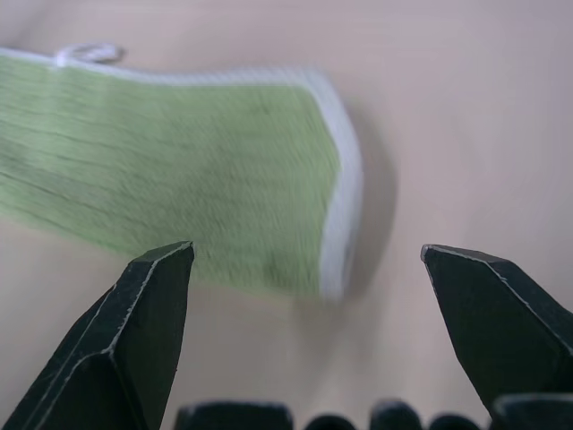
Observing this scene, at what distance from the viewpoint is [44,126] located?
20.2 centimetres

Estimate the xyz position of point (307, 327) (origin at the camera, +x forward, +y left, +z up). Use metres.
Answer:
(0.128, -0.009, -0.041)

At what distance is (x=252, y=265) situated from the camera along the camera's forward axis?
5.43 inches

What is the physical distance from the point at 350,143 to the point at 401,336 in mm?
81

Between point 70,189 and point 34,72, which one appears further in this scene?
point 34,72

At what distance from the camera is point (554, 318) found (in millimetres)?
60

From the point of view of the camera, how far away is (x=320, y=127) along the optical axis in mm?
161

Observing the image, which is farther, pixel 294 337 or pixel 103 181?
pixel 103 181

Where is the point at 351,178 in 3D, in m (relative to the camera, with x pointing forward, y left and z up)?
(0.148, -0.029, 0.015)

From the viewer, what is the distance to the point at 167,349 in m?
0.08

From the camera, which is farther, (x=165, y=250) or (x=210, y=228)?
(x=210, y=228)

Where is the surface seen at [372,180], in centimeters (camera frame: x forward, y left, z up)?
(14.8, -3.7, 1.4)

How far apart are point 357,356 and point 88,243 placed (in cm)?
12.6

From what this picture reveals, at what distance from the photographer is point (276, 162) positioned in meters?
0.16

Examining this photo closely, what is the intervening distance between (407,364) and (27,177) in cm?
20.2

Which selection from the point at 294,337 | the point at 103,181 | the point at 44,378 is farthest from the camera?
the point at 103,181

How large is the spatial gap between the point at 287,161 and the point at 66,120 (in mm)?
136

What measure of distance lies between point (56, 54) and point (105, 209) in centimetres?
14.2

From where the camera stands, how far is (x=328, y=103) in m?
0.17

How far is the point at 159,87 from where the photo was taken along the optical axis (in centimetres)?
19.7

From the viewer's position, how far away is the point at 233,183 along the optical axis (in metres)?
0.16

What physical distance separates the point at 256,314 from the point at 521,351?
0.281ft

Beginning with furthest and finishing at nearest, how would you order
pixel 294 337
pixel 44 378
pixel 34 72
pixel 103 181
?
1. pixel 34 72
2. pixel 103 181
3. pixel 294 337
4. pixel 44 378
